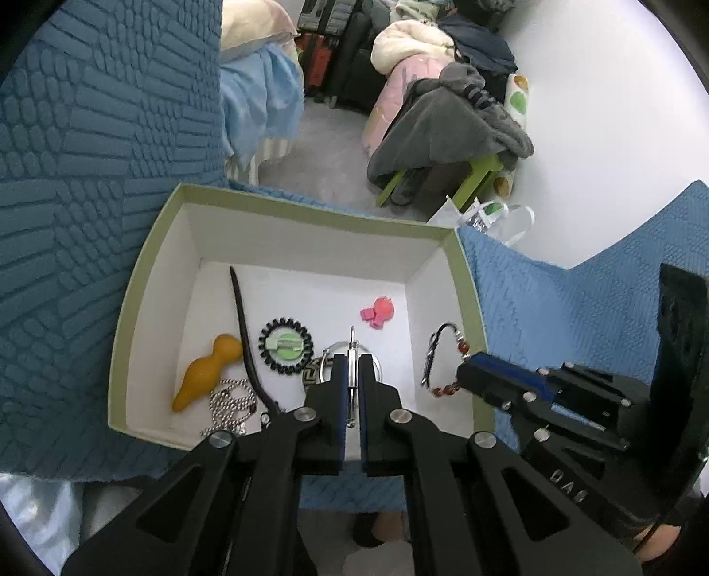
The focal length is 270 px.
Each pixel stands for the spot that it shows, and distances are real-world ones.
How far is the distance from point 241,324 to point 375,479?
0.192 meters

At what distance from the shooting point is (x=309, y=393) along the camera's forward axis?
9.3 cm

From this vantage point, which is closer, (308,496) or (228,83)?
(308,496)

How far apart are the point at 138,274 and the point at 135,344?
44 mm

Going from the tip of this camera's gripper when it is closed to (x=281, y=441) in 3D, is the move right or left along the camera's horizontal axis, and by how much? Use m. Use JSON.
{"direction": "left", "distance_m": 0.019}

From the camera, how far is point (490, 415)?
0.161 meters

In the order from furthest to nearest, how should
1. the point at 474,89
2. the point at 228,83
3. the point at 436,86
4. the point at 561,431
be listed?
the point at 436,86 > the point at 474,89 > the point at 228,83 > the point at 561,431

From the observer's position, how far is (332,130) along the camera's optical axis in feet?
3.882

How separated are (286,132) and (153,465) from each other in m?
0.632

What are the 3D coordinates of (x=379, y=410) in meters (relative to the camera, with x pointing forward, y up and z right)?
(0.082, -0.038, 0.009)

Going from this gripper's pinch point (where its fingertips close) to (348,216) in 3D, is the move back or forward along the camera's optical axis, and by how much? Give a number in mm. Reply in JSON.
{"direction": "forward", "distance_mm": 73}

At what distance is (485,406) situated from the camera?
0.168 metres

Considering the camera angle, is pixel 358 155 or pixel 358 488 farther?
pixel 358 155

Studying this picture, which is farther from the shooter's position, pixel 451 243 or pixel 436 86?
pixel 436 86

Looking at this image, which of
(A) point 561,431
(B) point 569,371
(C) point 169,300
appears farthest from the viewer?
(C) point 169,300

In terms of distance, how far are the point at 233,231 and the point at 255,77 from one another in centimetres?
28.3

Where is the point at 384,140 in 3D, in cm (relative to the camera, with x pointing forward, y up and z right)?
(83.3, 52.6, 11.5)

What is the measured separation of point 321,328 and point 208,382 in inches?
4.73

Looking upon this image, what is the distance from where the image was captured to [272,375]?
0.232m

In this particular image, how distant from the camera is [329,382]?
97 millimetres

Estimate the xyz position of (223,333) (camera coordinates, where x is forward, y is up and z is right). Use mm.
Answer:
(218, -36, -110)

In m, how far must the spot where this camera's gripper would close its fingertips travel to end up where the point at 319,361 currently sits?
0.117

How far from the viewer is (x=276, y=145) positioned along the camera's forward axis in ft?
2.446

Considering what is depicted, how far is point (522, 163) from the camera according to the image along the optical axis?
785mm

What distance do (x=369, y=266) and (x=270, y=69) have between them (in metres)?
0.430

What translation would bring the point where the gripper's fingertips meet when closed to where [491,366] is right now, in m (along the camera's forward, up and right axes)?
(0.010, -0.008, 0.082)

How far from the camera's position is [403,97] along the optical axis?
75.4cm
